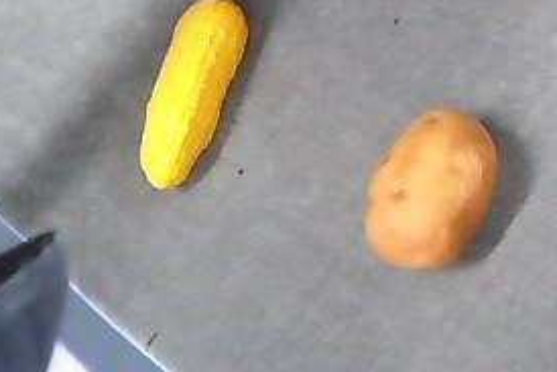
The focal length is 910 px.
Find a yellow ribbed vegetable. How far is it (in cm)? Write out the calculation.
Pixel: (208, 41)
Endpoints: (158, 80), (223, 104)
Apparent size = √((223 - 158)² + (104 - 80)²) = 69 px
Actual size ≈ 4.4 cm
Distance = focal length × actual size / apparent size = 910 × 4.4 / 69 = 58.0 cm
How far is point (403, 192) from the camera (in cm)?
47.7
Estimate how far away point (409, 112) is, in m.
0.562
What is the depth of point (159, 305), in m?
0.556
